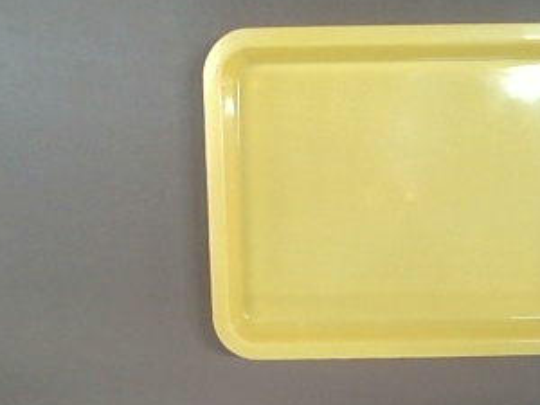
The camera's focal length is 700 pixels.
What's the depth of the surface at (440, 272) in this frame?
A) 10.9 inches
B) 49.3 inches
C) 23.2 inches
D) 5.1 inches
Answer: C
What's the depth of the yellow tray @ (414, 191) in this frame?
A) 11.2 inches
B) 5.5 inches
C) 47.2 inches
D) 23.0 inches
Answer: D
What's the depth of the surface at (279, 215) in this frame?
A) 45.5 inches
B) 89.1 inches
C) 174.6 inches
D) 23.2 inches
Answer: D
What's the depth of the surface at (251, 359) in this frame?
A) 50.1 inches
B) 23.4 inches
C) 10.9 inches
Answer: B
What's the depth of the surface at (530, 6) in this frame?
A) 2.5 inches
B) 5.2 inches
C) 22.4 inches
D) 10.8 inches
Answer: C
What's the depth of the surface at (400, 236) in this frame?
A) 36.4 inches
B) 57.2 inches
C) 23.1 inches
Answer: C
